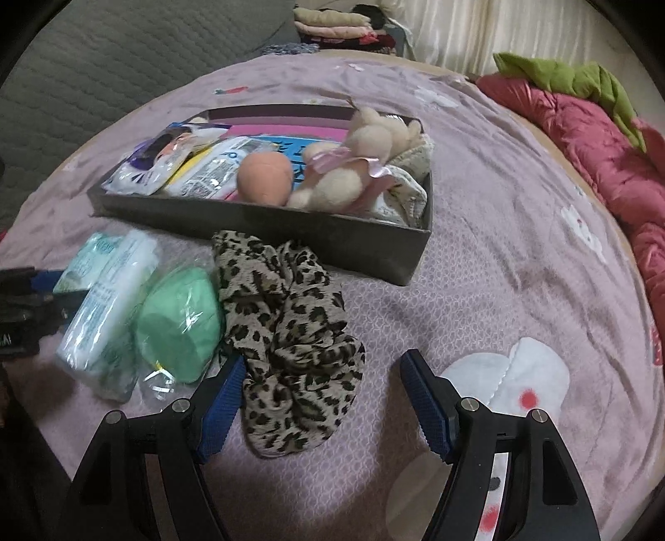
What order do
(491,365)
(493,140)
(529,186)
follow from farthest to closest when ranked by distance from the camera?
(493,140) → (529,186) → (491,365)

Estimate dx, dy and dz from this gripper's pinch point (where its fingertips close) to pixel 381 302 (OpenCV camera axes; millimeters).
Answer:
(26, -28, 0)

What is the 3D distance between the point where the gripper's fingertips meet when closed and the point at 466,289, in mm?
88

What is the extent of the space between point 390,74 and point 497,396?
737 mm

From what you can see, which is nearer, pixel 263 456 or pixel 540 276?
pixel 263 456

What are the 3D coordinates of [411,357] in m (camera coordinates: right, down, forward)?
(0.036, 0.031, 0.103)

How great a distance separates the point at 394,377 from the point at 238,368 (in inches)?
2.76

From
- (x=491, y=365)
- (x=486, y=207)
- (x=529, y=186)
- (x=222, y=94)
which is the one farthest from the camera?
(x=222, y=94)

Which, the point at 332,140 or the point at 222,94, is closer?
the point at 332,140

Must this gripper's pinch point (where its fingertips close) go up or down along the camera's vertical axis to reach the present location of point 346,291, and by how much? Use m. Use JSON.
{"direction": "up", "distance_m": 0.033}

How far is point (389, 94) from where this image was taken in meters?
0.37

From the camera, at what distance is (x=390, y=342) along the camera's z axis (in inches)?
4.75

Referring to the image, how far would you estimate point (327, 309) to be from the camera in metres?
0.11

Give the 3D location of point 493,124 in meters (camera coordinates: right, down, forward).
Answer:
(0.329, -0.319, 0.356)

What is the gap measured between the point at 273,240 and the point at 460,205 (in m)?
0.15

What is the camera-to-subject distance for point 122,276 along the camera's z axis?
3.40 inches

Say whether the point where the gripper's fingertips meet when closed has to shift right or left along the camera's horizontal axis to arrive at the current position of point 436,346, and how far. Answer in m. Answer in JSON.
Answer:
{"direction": "right", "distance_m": 0.052}

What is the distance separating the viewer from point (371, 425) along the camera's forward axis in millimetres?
101

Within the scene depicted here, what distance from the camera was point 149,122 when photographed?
1.057 ft

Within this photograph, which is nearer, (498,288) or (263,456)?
(263,456)

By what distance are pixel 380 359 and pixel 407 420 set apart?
3.2 centimetres

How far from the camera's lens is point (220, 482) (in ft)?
0.26

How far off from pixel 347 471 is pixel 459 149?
1.083 ft

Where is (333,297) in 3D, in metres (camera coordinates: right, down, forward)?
(0.002, 0.005, 0.111)

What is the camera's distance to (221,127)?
0.620 feet

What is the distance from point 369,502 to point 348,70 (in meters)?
0.77

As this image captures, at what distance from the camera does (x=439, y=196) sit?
0.620 feet
